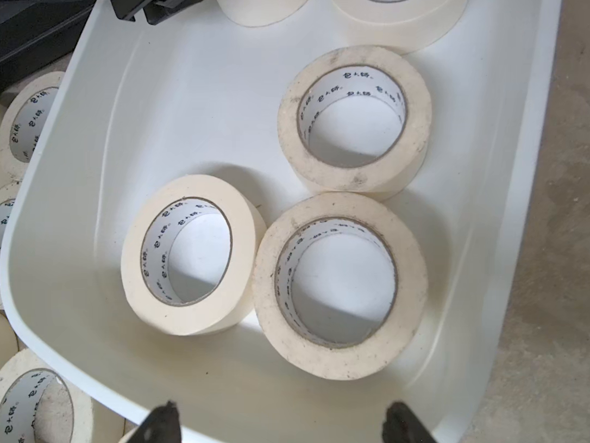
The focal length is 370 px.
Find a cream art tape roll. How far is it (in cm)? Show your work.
Pixel: (356, 71)
Edge pixels: (279, 111), (430, 129)
Apparent size = √((430 - 279)² + (129 - 111)²) = 152 px
Real size ≈ 11.1 cm
Depth = focal length × real size / apparent size = 370 × 11.1 / 152 = 27.0 cm
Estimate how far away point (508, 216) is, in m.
0.175
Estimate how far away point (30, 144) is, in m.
0.406
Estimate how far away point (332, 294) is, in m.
0.274
